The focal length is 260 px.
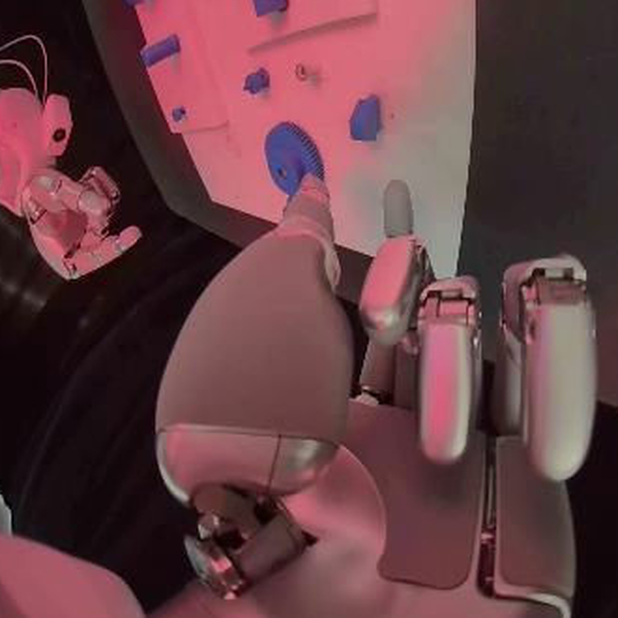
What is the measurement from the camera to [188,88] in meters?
0.226

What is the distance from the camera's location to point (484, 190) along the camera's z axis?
130 millimetres

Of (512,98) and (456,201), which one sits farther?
(456,201)

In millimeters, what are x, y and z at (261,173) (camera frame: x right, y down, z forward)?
(-57, -121, 271)

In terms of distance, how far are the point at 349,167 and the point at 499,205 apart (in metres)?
0.117

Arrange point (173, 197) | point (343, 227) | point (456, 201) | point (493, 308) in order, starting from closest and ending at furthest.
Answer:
point (456, 201) < point (493, 308) < point (343, 227) < point (173, 197)

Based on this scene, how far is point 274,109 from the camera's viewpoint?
194 mm

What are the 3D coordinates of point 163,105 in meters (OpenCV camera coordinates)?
(-0.214, -0.213, 0.281)

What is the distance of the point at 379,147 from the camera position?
6.26 inches

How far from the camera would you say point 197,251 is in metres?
0.914

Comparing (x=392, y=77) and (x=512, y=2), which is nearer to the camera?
(x=512, y=2)

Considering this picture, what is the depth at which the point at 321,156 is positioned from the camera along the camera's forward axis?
0.199 meters

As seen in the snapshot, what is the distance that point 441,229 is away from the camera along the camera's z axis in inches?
6.79

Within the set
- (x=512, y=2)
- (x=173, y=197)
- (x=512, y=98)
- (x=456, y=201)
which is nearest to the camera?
(x=512, y=2)

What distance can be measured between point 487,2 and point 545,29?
3.1cm

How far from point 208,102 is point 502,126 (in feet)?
0.876

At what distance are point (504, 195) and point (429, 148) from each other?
0.182ft

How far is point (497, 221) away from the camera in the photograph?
0.449 ft

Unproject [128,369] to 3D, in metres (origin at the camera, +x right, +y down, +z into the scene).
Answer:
(-0.606, 0.182, 0.748)

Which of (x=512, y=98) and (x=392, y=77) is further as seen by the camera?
(x=392, y=77)

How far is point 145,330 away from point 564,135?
3.376 feet

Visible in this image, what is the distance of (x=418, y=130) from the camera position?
132mm

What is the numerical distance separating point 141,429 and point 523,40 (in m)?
0.891
